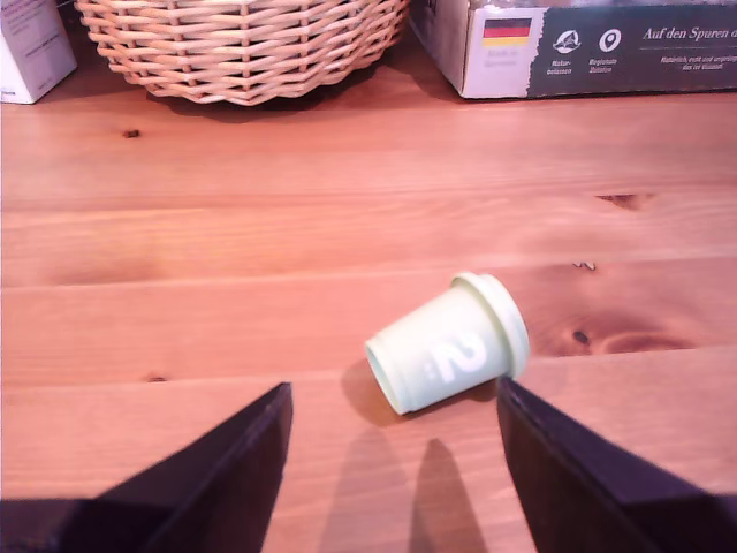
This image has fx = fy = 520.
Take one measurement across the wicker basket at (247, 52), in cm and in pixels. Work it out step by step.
Physical size ~ 16.2 cm
Edge pixels: (99, 52), (382, 52)
Apparent size = 382 - 99 = 283 px
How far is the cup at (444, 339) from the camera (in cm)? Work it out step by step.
Physical size ~ 4.8 cm
Edge pixels: (370, 364), (521, 314)
Apparent size = sqrt((521 - 370)**2 + (364 - 314)**2) = 159 px
Distance = focal length * physical size / apparent size = 520 * 4.8 / 159 = 15.7 cm
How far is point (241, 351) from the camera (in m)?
0.181
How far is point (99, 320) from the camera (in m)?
0.190
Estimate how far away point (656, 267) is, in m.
0.216
